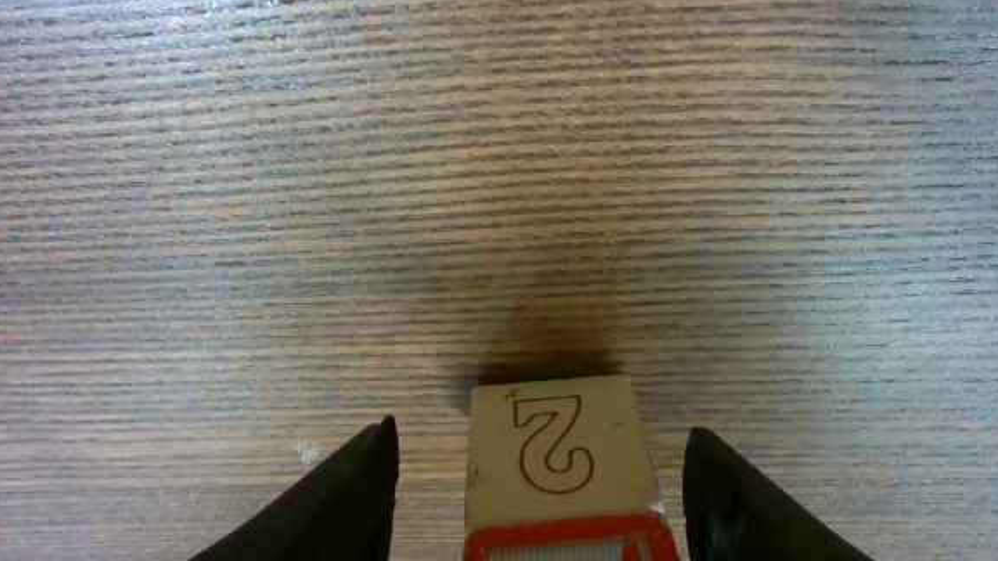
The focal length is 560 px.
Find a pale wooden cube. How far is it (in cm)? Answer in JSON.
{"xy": [557, 459], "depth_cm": 9.0}
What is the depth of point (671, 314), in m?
0.102
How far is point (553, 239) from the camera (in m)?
0.095
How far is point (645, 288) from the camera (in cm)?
9.9
